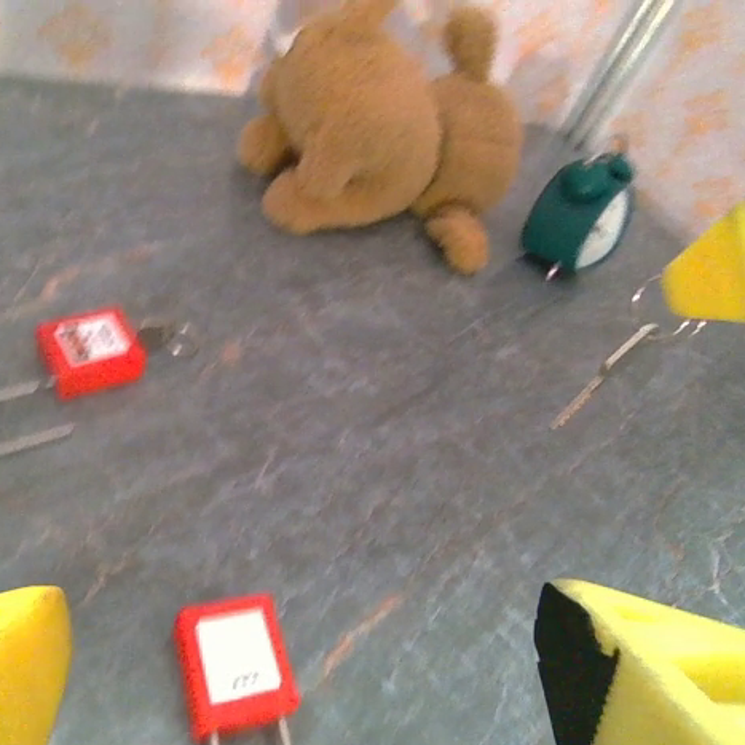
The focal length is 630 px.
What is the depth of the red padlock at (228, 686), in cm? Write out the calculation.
Actual size ≈ 4.0 cm
Endpoints: (187, 694), (292, 676)
Size in pixels = sqrt((292 - 187)^2 + (694 - 676)^2) = 107 px
Distance from the camera = focal length * actual size / size in pixels = 630 * 4.0 / 107 = 23.6 cm
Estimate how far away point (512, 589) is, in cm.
31.7
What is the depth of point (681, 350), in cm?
52.1
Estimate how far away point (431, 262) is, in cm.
50.5
